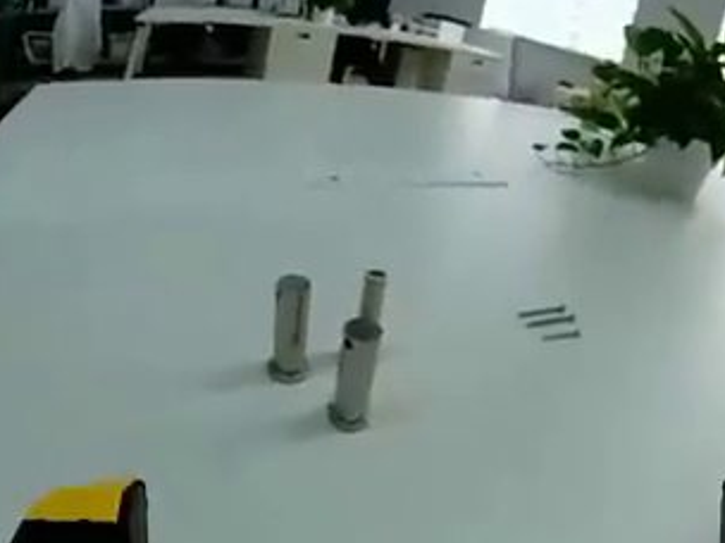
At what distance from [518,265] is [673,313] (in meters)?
0.172

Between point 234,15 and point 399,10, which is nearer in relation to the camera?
point 234,15

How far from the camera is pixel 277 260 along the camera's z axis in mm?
419

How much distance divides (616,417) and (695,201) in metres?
0.779

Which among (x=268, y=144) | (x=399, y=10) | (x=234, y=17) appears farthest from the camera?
(x=399, y=10)

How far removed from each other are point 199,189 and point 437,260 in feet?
0.861

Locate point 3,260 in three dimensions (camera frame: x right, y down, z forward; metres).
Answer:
(-0.307, -0.008, 0.350)

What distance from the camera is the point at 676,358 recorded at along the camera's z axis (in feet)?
1.227

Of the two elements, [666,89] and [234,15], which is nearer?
[666,89]

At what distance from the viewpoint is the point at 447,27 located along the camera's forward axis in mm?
3551

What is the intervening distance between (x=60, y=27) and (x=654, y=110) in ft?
13.104

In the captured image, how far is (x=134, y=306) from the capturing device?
1.104ft

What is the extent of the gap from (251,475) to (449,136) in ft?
2.441

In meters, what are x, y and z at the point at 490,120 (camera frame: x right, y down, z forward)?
(0.275, -0.334, 1.050)

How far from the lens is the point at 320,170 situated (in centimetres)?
61.4

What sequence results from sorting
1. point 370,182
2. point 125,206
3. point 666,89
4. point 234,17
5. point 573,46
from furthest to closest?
point 573,46, point 234,17, point 666,89, point 370,182, point 125,206

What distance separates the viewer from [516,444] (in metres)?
0.279

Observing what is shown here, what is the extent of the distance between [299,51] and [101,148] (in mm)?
2464

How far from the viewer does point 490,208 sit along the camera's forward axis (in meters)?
0.592

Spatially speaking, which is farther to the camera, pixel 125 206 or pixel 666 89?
pixel 666 89

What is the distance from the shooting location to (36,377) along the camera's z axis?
0.853 ft

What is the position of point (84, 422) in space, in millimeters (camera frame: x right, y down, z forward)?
(-157, 83, 243)

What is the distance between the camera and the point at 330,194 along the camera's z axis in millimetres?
552
